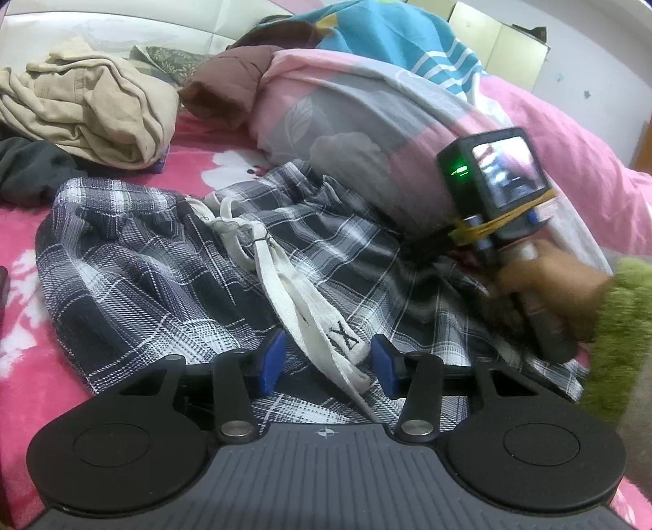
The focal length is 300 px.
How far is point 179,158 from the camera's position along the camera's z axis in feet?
1.082

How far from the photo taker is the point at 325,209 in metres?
0.307

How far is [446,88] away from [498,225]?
23.8 centimetres

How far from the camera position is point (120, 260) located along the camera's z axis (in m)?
0.121

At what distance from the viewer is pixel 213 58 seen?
35.5 cm

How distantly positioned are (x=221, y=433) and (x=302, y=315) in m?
0.104

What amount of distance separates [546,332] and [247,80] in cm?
45.1

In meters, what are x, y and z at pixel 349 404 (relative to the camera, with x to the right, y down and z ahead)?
(0.011, 0.065, 0.136)

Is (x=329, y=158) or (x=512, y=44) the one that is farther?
(x=512, y=44)

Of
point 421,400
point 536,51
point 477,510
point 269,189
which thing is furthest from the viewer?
point 536,51

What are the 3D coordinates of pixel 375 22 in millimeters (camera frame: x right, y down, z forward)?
(70, -363, 339)

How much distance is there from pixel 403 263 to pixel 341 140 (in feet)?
0.511

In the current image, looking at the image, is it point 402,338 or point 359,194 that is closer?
point 402,338

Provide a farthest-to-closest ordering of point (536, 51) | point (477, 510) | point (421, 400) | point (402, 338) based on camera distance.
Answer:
point (536, 51)
point (402, 338)
point (421, 400)
point (477, 510)

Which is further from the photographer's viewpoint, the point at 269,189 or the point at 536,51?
the point at 536,51

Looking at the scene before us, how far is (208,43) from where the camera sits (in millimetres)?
665

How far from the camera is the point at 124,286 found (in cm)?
10.9

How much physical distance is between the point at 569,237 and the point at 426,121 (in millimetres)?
197

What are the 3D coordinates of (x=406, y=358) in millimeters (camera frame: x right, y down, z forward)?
(29, 34, 108)

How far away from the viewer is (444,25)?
0.325 m

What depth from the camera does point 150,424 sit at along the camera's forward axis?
0.187 feet

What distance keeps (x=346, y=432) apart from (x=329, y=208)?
10.46 inches

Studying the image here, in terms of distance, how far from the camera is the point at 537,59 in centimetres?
127.4
